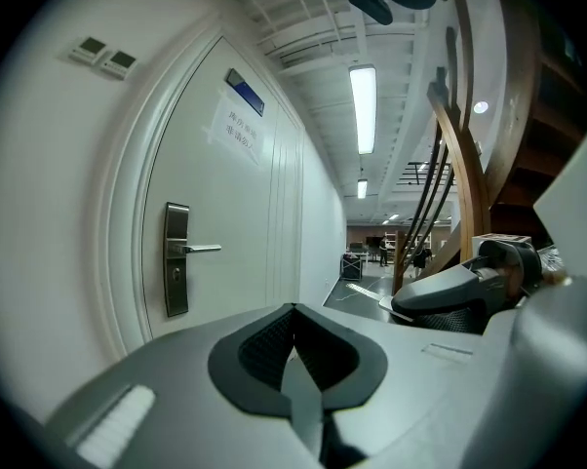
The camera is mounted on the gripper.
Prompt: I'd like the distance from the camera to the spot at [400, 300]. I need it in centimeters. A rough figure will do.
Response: 10

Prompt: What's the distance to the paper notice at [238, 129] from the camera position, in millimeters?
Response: 524

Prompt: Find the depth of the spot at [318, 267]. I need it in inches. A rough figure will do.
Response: 66

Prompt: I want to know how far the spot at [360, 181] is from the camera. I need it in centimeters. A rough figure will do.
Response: 242

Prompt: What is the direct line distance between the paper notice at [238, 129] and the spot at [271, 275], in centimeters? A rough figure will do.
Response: 74

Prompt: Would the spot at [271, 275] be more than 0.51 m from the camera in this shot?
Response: Yes

